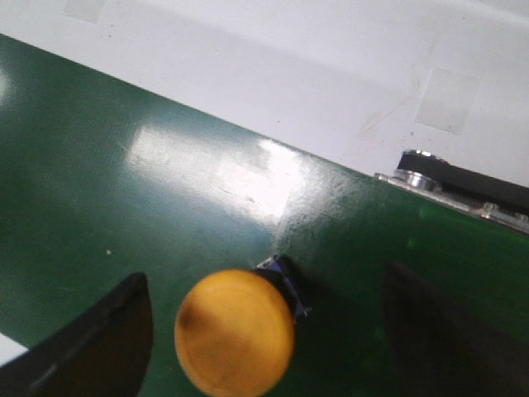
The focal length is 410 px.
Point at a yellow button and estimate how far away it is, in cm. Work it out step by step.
Position in the image: (234, 326)
Endpoints: (174, 333), (293, 333)
Size in the image = 293 - 174 = 119 px
True size ~ 3.5 cm
Depth = focal length * true size / size in the image = 410 * 3.5 / 119 = 12.1 cm
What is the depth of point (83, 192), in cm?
22.0
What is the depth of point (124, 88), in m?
0.225
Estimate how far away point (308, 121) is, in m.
0.280
